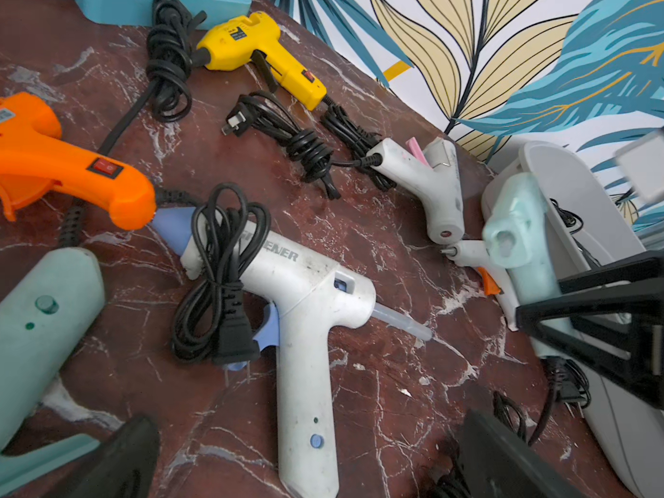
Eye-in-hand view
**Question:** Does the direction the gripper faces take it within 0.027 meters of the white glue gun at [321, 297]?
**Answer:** No.

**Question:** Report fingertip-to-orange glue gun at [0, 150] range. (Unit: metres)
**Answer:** 0.193 meters from the fingertips.

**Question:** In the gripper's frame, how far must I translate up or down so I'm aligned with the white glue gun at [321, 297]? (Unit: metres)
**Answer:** Move 0.044 meters down.

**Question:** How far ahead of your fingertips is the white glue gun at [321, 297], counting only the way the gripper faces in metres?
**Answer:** Roughly 0.120 meters ahead of the tips.

